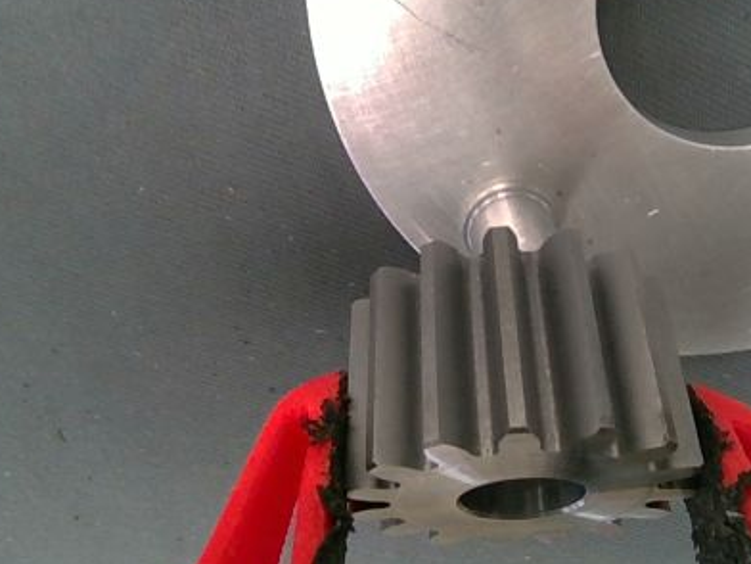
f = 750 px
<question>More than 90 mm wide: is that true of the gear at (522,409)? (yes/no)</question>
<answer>no</answer>
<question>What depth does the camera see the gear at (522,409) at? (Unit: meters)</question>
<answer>about 0.076 m</answer>
